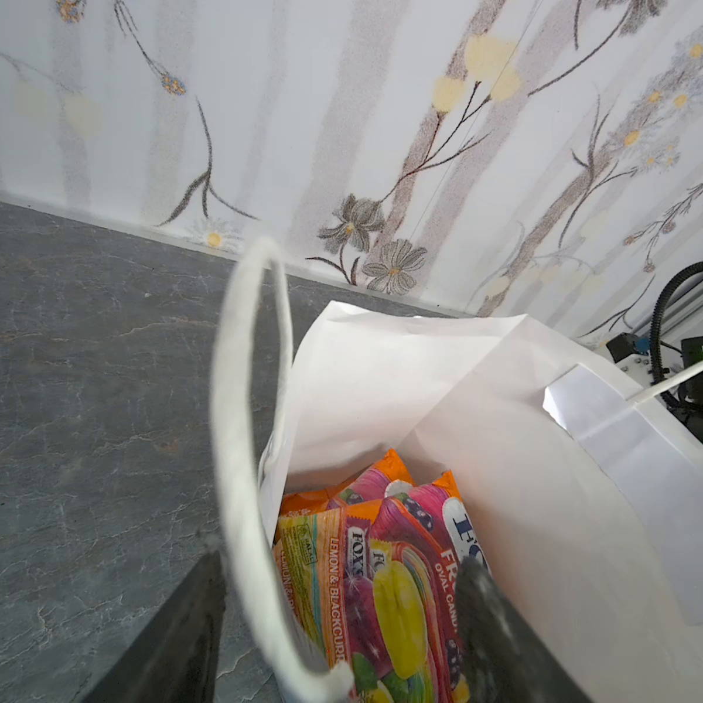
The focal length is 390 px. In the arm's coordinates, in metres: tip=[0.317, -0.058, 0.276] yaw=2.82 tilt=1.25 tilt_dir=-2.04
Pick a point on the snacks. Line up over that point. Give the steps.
Snacks: at (374, 560)
Spot straight below the gripper: (188, 685)
Offset right in the picture ≈ 0.077 m
Offset up in the picture ≈ 0.046 m
Picture right, in the arm's axes = (cos(yaw), sin(yaw)) = (cos(2.82), sin(2.82)) = (-0.949, 0.316)
Picture up, in the arm's axes = (-sin(yaw), cos(yaw)) = (-0.316, -0.949)
Move = offset right × picture right + offset up × picture up = 0.077 × (-0.949, 0.316) + 0.046 × (-0.316, -0.949) = (-0.088, -0.019) m
Goal = tip + move = (0.317, -0.058) + (-0.088, -0.019) = (0.229, -0.077) m
Length of the move = √((-0.088)² + (-0.019)²) = 0.090 m
Lined up already (within 0.02 m)? 0.090 ≥ 0.02, so no
